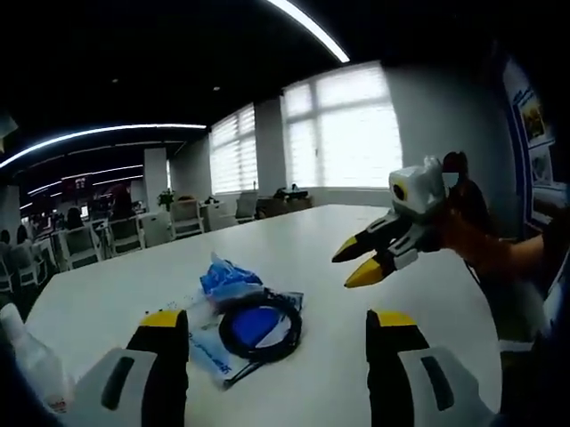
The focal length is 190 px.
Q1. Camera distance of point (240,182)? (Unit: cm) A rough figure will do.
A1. Its depth is about 398 centimetres.

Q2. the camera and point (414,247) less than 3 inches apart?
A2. no

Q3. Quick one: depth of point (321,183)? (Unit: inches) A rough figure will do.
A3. About 102 inches from the camera.

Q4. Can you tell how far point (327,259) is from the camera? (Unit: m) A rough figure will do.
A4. It's roughly 0.55 metres from the lens.

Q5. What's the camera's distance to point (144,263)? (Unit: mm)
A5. It's roughly 549 millimetres from the lens.

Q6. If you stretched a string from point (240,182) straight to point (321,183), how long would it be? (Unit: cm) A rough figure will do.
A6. My estimate is 206 centimetres.

